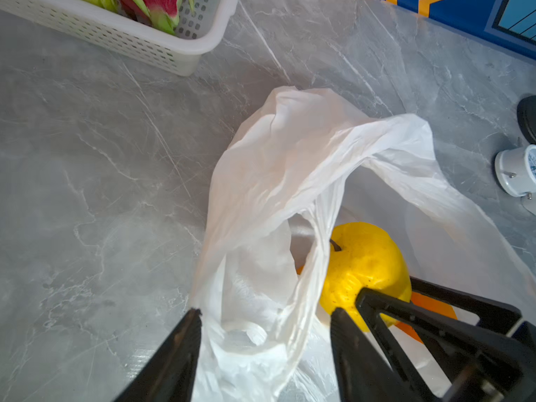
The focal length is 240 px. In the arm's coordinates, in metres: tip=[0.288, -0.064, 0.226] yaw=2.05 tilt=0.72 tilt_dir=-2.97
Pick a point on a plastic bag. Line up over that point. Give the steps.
Plastic bag: at (327, 146)
Spot straight below the gripper: (219, 268)
Error right in the picture ≈ 0.053 m
Error up in the picture ≈ 0.090 m
Picture right, in the arm's axes = (cos(yaw), sin(yaw)) = (cos(2.05), sin(2.05)) = (-0.461, 0.887)
Picture up, in the arm's axes = (-sin(yaw), cos(yaw)) = (-0.887, -0.461)
Move = error right × picture right + error up × picture up = 0.053 × (-0.461, 0.887) + 0.090 × (-0.887, -0.461) = (-0.104, 0.006) m
New position = tip + move = (0.288, -0.064) + (-0.104, 0.006) = (0.184, -0.058) m
Length of the move = √((-0.104)² + 0.006²) = 0.104 m
Lined up to begin with (within 0.02 m)? 0.104 ≥ 0.02, so no
